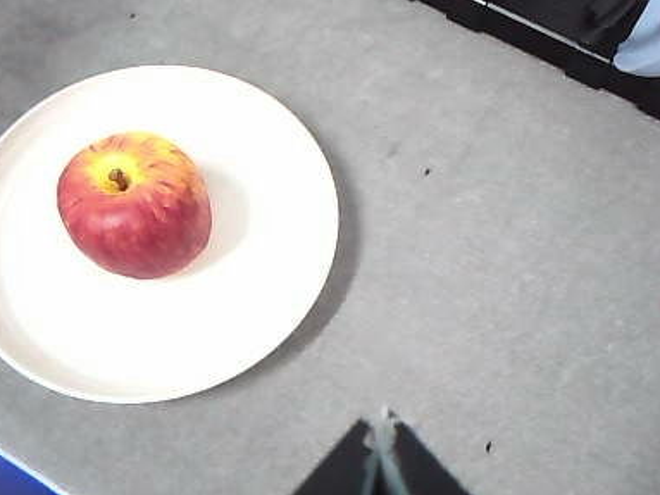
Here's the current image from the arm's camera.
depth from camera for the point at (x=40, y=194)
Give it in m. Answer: 0.462 m.
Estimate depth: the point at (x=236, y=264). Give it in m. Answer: 0.439 m.
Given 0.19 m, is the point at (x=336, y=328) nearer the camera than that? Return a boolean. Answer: False
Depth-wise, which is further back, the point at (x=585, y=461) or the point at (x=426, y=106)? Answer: The point at (x=426, y=106).
